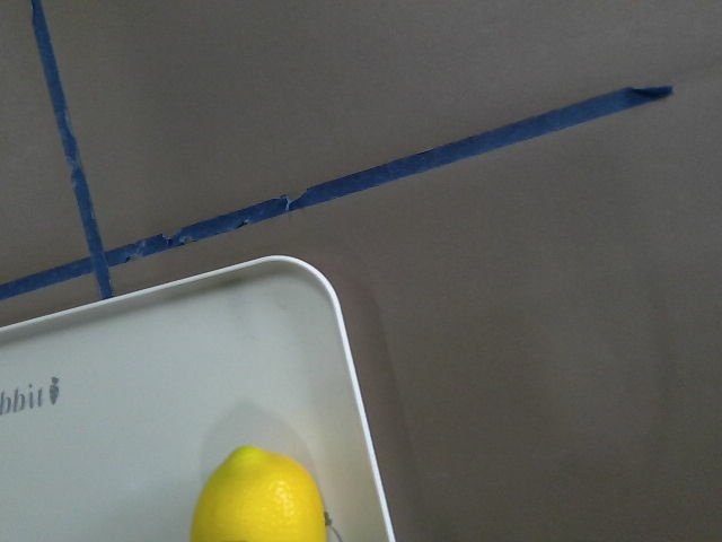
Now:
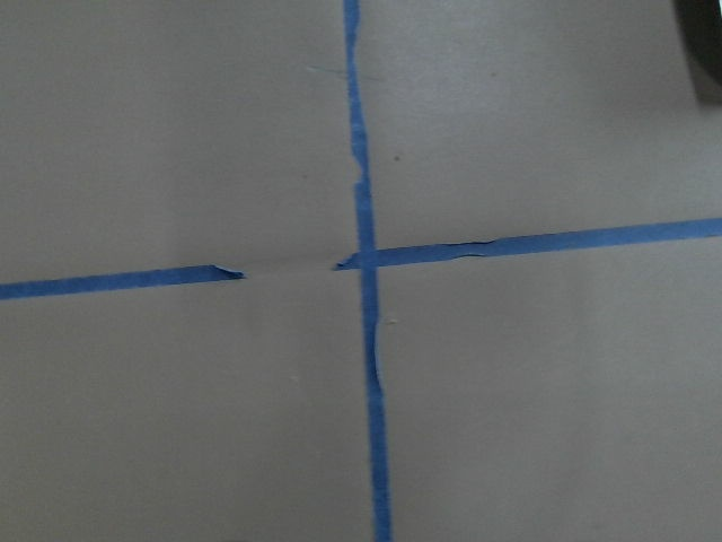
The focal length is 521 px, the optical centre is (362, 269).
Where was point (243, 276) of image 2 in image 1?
[670, 91]
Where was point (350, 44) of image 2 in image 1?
out of view
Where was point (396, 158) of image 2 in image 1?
out of view
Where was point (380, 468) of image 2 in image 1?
out of view
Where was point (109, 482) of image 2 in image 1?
[543, 366]
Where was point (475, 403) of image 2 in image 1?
out of view
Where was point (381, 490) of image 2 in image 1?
out of view
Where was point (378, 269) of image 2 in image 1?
out of view
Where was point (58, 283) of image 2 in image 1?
[427, 157]
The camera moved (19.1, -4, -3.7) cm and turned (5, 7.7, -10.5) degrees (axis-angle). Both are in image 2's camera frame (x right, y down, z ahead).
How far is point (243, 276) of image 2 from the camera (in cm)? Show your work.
In image 1: (670, 91)
Lens distortion: small
Without the rotation = (670, 91) rotated by (-5, -7.7, 10.5) degrees = (598, 198)
Disparity in x = 598 − 243 = 355 px
Pixels from centre = 598 − 362 = 236 px
Depth = (focal length × move right − pixels from centre × move ahead) / disparity = (521 × 19.1 − 236 × (-3.7)) / 355 = (9951.1 − (-873.2)) / 355 = 10824.3 / 355 = 30.5 cm
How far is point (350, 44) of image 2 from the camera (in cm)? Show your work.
In image 1: out of view, so can't triangulate
Depth by eye ≈ 31.5 cm
